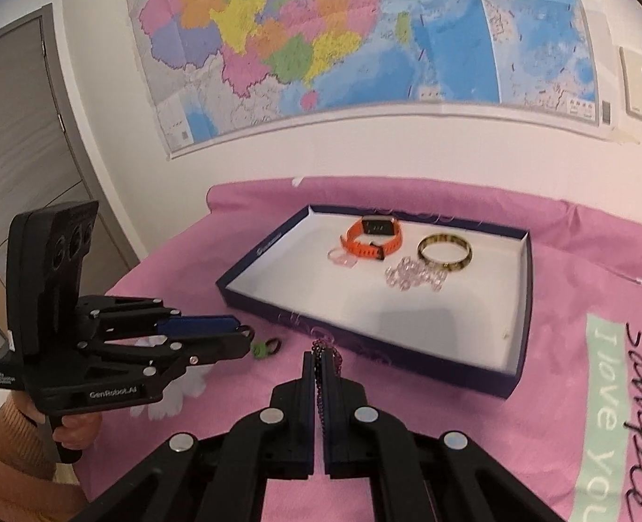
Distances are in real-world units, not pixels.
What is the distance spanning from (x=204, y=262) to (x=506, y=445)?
430 millimetres

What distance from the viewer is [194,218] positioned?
2.689 feet

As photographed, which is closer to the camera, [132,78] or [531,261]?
[531,261]

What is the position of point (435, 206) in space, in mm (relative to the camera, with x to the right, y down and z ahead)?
(157, -78, 369)

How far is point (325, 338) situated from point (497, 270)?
19.0 centimetres

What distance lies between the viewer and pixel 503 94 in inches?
9.84

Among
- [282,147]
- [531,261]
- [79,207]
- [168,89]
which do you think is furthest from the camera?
[168,89]

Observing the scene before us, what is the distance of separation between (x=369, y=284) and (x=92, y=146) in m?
1.47

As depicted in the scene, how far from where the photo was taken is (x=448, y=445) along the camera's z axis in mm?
58

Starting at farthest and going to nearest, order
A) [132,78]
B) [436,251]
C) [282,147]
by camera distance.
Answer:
[132,78] > [282,147] > [436,251]

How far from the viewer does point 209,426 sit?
0.19 metres

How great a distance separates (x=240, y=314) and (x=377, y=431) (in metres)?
0.25

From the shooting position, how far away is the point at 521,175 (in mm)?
293

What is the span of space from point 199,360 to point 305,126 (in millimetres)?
402

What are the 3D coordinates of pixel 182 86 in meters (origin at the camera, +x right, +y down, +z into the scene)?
(-0.310, -0.410, 0.517)

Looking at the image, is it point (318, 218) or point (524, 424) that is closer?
point (524, 424)

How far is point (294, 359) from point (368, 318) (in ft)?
0.24

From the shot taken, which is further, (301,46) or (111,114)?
(111,114)

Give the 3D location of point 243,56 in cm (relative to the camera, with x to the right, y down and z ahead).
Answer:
(-13.1, -36.6, 40.3)

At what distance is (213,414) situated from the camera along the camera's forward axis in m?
0.20

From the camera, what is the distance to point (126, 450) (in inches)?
6.73

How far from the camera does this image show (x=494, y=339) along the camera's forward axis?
0.20 m

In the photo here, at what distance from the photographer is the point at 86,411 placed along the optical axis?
92mm
